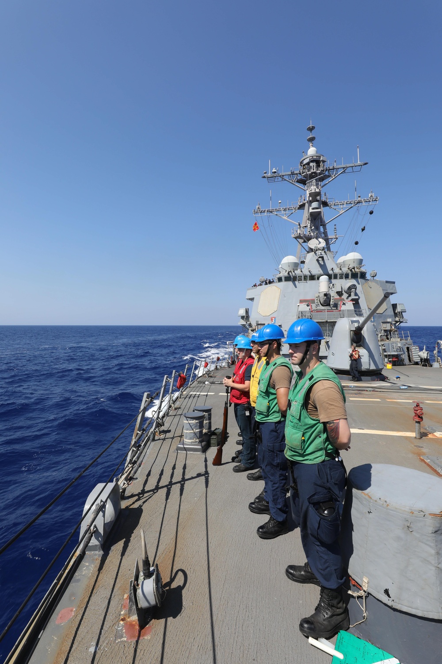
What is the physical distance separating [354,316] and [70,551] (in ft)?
45.8

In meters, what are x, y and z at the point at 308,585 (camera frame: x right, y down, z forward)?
(0.73, 2.10, 2.45)

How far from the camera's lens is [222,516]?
340 centimetres

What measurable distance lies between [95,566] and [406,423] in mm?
6559

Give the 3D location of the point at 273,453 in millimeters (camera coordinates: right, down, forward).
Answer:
(548, 1254, 3066)

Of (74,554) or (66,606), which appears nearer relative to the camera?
(66,606)

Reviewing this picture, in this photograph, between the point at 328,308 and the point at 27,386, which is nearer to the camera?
the point at 328,308

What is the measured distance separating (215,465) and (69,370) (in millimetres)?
28834

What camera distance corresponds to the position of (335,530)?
2029 mm

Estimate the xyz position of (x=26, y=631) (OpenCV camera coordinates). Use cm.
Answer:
(-133, 206, 203)

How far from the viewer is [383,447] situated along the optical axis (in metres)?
5.29

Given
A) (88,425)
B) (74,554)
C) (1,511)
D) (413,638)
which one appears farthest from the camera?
(88,425)

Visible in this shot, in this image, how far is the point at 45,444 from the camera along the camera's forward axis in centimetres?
1105

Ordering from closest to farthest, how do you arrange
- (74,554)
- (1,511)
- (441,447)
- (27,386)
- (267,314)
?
(74,554) → (441,447) → (1,511) → (267,314) → (27,386)

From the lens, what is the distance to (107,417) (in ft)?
47.9

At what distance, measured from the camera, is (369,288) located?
16359mm

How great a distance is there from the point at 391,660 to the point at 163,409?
268 inches

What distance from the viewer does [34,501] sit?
7.30 meters

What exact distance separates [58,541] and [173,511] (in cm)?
425

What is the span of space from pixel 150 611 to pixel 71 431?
12.1 m

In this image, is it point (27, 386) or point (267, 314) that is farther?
point (27, 386)

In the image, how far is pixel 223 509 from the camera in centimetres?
354

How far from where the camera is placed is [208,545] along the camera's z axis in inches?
115
